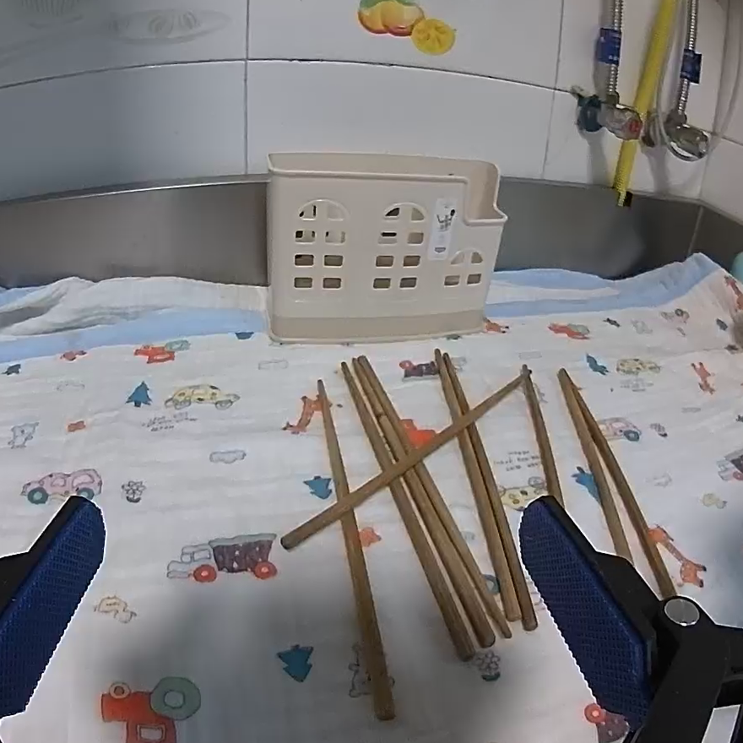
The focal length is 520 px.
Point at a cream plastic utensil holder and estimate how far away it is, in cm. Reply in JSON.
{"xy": [382, 249], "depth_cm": 38.3}
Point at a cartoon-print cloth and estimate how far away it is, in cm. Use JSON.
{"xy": [198, 737], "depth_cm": 16.5}
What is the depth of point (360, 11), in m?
0.391
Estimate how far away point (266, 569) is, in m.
0.242
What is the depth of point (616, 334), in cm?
45.6
